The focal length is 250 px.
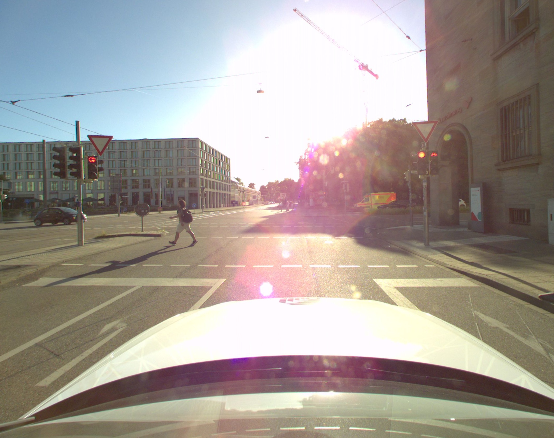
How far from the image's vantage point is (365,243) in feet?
31.0

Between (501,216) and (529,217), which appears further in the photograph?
(501,216)

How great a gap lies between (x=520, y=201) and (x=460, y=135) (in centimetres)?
632

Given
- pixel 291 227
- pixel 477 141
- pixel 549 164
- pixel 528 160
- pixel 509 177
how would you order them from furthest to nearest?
pixel 291 227, pixel 477 141, pixel 509 177, pixel 528 160, pixel 549 164

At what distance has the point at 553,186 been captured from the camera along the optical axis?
6.76 meters

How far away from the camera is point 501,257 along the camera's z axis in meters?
5.91

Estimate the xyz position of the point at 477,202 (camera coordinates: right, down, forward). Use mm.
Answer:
(7989, -643, 9495)

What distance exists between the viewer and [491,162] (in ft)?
29.7

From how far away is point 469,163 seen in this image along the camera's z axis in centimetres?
1025

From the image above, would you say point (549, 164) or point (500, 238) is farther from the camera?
point (500, 238)

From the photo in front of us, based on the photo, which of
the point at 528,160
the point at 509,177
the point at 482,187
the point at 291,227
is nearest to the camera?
the point at 528,160

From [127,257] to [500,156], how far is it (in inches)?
506

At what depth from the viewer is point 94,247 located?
30.7ft

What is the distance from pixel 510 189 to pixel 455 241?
2.80 metres

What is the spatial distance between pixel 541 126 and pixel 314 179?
143 feet

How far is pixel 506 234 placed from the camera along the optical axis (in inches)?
333

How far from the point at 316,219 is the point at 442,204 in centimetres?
967

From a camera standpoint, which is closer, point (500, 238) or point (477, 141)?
point (500, 238)

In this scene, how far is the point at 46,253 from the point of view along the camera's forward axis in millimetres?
8269

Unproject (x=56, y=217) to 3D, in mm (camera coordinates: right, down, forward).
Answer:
(-18143, -217, 22650)

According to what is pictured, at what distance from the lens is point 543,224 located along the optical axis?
7.17 m

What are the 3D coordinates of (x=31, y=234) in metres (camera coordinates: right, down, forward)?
(-13.73, 0.80, 15.59)

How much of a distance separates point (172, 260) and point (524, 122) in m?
11.7
